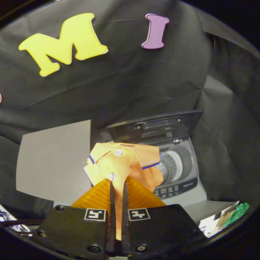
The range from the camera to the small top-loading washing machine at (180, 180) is 466 mm.
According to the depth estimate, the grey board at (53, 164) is 284 mm from the camera.
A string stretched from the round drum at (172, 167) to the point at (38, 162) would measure 637 mm.
